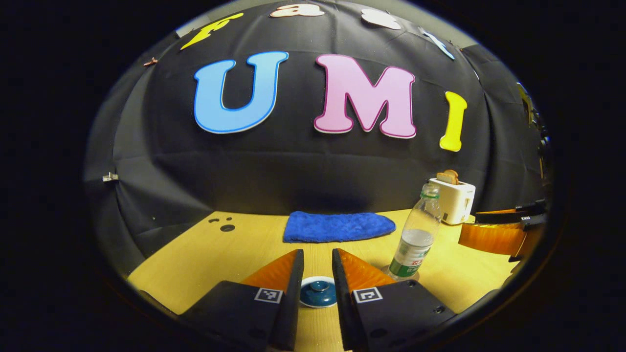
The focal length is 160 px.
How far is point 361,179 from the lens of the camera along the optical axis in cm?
50.1

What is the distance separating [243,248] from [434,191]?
45.4 cm

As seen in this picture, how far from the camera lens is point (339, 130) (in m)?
0.43

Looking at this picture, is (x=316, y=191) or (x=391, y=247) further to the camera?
(x=316, y=191)

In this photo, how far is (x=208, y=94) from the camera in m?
0.33

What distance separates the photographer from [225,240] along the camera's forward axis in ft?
1.24

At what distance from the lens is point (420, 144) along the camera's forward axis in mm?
454

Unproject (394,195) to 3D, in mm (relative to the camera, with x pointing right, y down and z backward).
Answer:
(312, 77, -535)

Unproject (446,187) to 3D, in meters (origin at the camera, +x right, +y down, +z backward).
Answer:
(0.471, 0.042, -0.398)

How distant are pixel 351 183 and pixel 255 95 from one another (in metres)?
0.44

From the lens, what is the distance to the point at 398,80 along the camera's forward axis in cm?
36.3

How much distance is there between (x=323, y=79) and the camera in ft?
1.22

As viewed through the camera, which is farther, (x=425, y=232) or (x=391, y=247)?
(x=391, y=247)

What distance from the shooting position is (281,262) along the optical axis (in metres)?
0.11

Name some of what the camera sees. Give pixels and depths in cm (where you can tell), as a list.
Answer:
- white toaster (455, 198)
- folded blue towel (337, 227): 46.6 cm
- water bottle (415, 233)
- blue teacup lid (318, 291)
- table (205, 259): 26.6 cm
- round clear coaster (416, 276)

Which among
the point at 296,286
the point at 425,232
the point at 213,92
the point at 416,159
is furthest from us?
the point at 416,159

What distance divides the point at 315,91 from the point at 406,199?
1.833 feet

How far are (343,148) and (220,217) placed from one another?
1.812 feet
